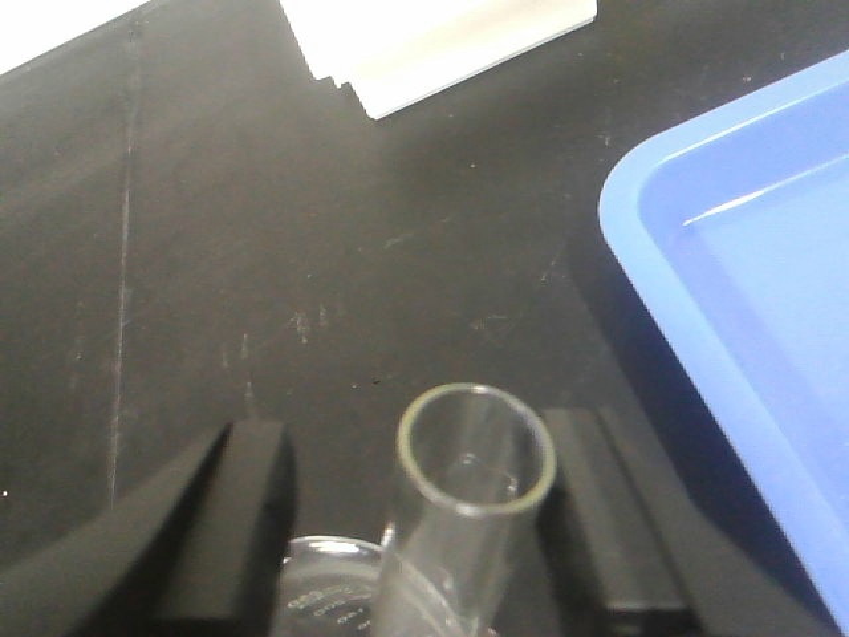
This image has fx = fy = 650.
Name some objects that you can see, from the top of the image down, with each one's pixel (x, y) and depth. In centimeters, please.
- white paper: [394, 55], 30.4 cm
- blue plastic tray: [730, 223], 24.6 cm

